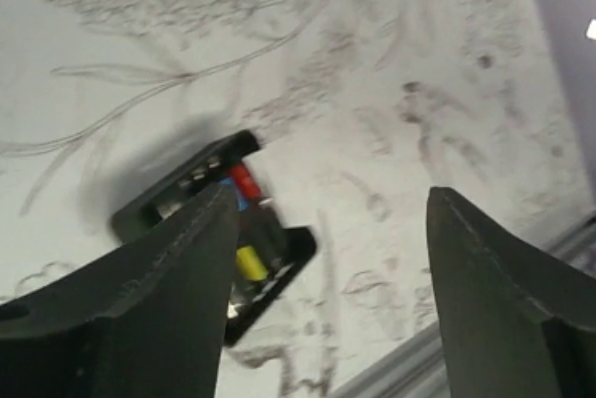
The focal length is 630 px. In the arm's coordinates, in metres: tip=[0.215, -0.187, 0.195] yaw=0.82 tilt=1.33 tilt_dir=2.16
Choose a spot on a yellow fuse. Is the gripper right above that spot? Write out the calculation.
Yellow fuse: pixel (250, 264)
Where the gripper would land: (23, 270)
Error right in the image ≈ 0.103 m
Error up in the image ≈ 0.010 m
Image right, in the arm's axes = (cos(yaw), sin(yaw)) = (cos(0.82), sin(0.82)) = (0.682, 0.731)
Image up, in the arm's axes = (-sin(yaw), cos(yaw)) = (-0.731, 0.682)
Move = error right × image right + error up × image up = 0.103 × (0.682, 0.731) + 0.010 × (-0.731, 0.682) = (0.063, 0.082) m
New position = tip + move = (0.215, -0.187) + (0.063, 0.082) = (0.278, -0.105) m
Distance to move = √(0.063² + 0.082²) = 0.103 m
Lined up (within 0.02 m)? 0.103 ≥ 0.02, so no
